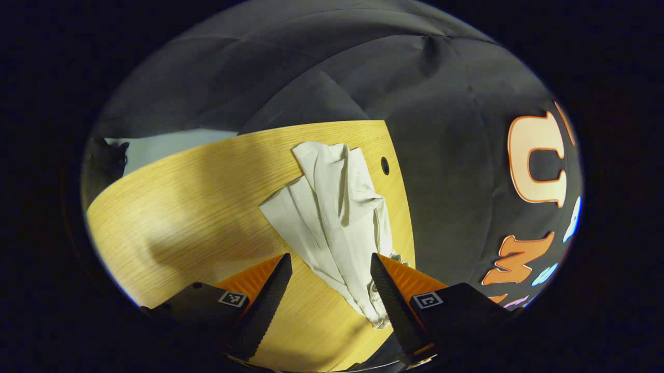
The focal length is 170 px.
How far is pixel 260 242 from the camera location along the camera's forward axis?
6.66 inches

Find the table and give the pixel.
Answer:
[181,217]

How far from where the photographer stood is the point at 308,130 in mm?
245

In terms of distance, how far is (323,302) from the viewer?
22.1 cm

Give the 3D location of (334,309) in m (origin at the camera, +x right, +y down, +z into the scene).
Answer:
(0.006, 0.263, 0.238)

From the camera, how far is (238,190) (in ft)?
0.515

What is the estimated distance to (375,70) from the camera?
34.5 centimetres

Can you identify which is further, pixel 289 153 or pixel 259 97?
pixel 259 97

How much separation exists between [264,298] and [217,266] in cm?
9.6

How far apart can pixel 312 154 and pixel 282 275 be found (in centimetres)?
18.6

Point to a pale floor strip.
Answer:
(166, 145)

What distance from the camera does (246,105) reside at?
0.441 metres

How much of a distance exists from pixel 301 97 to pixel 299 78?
2.82 inches

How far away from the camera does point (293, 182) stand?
213 mm

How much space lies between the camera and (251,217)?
0.166m

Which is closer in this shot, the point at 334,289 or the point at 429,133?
the point at 334,289

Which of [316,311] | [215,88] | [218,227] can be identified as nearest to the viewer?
[218,227]

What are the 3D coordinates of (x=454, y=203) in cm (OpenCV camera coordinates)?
(42.8, 5.7, 46.1)

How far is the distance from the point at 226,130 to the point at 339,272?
0.677 meters
